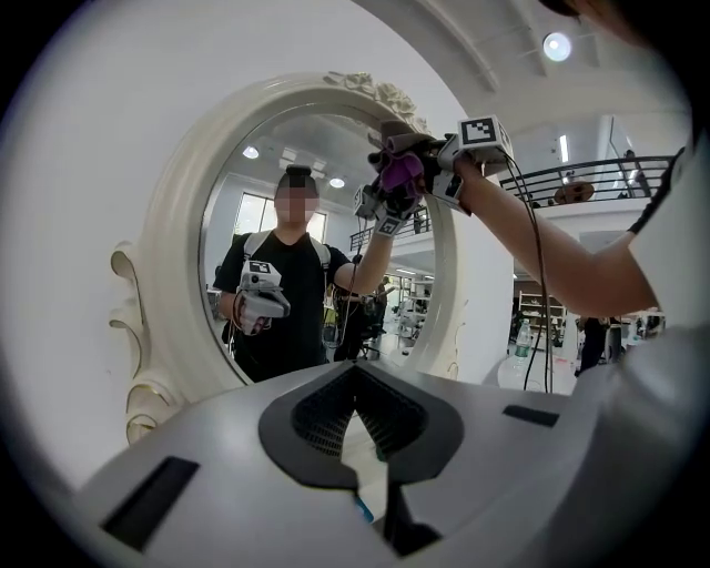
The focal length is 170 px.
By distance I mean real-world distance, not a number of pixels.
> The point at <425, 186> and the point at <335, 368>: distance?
369 mm or so.
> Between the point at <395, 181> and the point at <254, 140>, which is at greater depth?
The point at <395, 181>, by depth.
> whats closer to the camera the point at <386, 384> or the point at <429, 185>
The nearer one is the point at <386, 384>.
